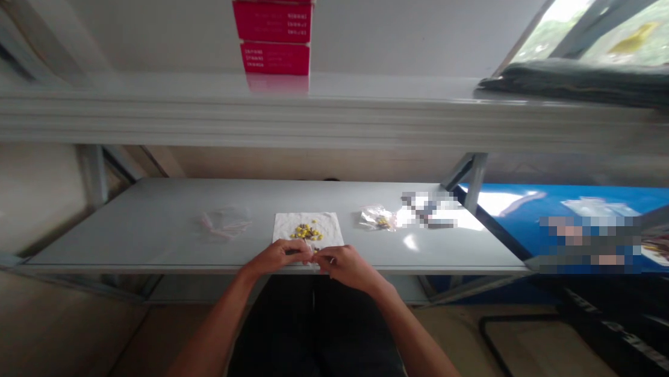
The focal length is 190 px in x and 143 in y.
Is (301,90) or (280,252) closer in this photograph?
(301,90)

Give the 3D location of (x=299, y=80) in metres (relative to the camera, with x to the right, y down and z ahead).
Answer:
(-0.060, -0.242, 0.313)

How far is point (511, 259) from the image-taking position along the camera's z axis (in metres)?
0.508

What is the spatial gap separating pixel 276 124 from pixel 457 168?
756mm

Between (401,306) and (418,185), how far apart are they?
519mm

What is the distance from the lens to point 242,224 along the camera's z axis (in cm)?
49.2

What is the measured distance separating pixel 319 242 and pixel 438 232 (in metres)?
0.333

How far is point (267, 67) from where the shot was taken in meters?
0.293

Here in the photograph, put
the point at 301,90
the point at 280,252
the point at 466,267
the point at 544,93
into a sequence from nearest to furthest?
the point at 544,93 → the point at 301,90 → the point at 280,252 → the point at 466,267

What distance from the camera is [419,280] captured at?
912 mm

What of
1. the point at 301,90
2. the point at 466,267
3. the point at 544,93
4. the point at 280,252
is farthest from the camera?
the point at 466,267

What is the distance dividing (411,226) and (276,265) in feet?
1.257

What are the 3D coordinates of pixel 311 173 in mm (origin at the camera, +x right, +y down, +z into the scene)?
(-122, -100, 955)

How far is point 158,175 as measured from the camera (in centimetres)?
73.0

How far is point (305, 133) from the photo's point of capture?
14.4 centimetres

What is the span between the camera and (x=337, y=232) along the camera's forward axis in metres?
0.513

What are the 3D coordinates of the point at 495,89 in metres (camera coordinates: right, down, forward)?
(0.159, -0.132, 0.209)

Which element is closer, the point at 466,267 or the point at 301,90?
the point at 301,90

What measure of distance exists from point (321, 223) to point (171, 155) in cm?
76.1

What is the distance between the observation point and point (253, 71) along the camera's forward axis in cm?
29.4

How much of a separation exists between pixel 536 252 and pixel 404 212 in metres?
0.307

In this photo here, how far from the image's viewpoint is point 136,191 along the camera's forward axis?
1.908ft
